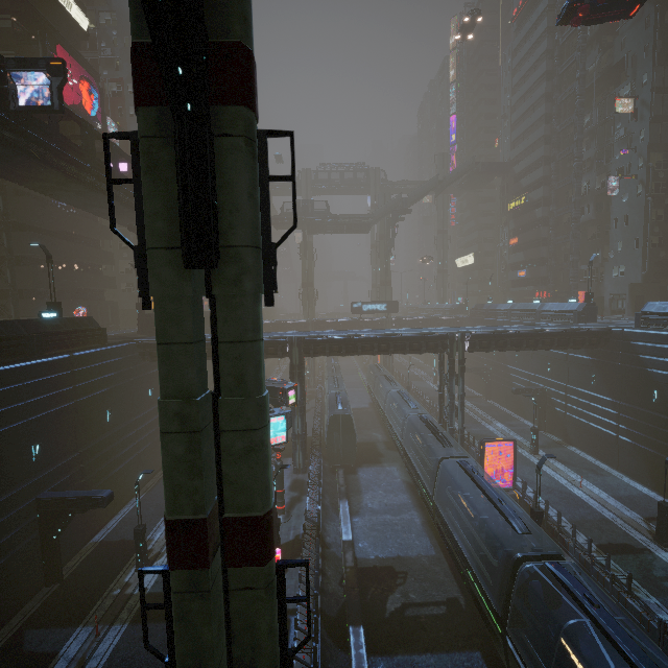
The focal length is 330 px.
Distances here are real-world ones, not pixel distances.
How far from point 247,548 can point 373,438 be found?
110 feet

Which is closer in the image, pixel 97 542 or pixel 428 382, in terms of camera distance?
pixel 97 542

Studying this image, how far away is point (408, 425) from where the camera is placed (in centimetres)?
2881

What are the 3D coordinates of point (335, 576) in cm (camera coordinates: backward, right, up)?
(-1894, 9, -1376)

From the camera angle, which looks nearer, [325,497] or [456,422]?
[325,497]

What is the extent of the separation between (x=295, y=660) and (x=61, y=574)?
45.8 feet

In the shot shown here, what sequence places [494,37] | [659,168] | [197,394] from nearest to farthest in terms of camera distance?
1. [197,394]
2. [659,168]
3. [494,37]

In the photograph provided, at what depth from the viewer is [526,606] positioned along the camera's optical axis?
12852 millimetres

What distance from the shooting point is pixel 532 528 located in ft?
63.2

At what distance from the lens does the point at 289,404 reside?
21500 mm

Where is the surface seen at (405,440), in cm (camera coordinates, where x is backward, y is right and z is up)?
(-2892, 619, -926)

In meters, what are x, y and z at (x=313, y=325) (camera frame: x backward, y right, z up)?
(-60.28, -3.67, 1.60)

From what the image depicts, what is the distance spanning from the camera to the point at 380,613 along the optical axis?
16.9 metres

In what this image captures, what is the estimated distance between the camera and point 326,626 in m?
15.6

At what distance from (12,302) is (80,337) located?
43.6 ft

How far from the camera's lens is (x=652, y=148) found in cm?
3741

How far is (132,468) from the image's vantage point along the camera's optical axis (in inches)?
1021

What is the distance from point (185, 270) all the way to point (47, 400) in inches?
709

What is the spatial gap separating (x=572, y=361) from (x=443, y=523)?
23.0 meters

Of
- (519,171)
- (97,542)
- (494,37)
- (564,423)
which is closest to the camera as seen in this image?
(97,542)

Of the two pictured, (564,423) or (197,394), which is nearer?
(197,394)

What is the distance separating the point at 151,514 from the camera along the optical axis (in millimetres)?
23750

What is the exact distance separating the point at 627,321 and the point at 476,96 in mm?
67969
